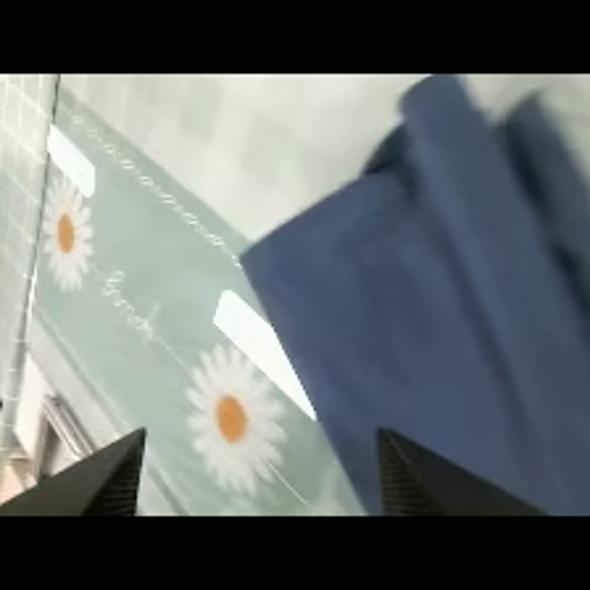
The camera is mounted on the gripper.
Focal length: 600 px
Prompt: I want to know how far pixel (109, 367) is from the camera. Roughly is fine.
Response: about 0.62 m

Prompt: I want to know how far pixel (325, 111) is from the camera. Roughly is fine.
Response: about 0.35 m

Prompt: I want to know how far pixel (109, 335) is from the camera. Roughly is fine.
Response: about 0.61 m

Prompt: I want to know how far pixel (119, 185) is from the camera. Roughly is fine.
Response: about 0.55 m

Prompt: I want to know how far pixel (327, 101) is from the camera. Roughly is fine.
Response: about 0.35 m

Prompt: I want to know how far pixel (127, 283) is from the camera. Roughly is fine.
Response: about 0.56 m

